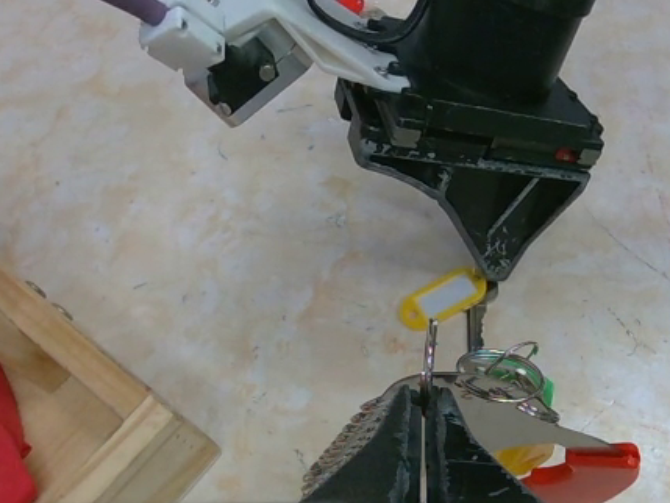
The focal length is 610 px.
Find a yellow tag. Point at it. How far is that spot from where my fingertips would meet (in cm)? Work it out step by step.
Where the fingertips would meet: pixel (427, 404), depth ~ 14.9 cm
Yellow tag: pixel (455, 292), depth ~ 32.1 cm
Ahead = object depth - fingertip depth = 32.1 - 14.9 = 17.2 cm
Right of the fingertips ~ 1.6 cm
Down from the fingertips ~ -3.6 cm
Total distance = sqrt(ahead**2 + right**2 + down**2) = sqrt(17.2**2 + 1.6**2 + (-3.6)**2) = 17.6 cm
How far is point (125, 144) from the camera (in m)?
0.400
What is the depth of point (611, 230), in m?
0.331
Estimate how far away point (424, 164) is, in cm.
23.8
